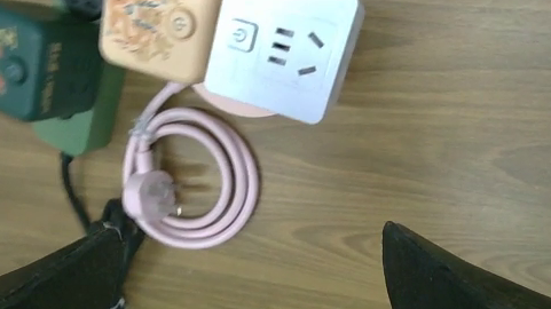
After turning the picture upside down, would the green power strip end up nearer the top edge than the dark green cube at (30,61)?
Yes.
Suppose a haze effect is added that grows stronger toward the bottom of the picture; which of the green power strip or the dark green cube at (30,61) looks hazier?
The green power strip.
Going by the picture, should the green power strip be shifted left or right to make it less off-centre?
Right.
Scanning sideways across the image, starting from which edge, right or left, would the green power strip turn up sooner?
Left.
